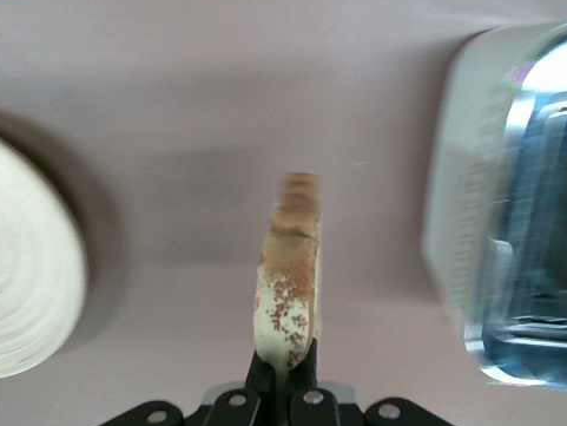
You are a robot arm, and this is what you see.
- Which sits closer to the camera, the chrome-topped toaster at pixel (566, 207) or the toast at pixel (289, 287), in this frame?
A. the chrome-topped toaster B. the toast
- B
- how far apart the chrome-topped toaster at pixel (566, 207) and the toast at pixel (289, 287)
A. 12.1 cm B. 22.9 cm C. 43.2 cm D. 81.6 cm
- B
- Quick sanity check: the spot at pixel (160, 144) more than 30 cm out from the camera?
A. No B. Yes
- B
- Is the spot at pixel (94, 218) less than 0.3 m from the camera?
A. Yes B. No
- B
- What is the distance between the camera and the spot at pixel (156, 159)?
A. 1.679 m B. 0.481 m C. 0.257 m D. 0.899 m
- B
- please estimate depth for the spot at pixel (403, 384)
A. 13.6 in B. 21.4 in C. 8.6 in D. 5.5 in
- B
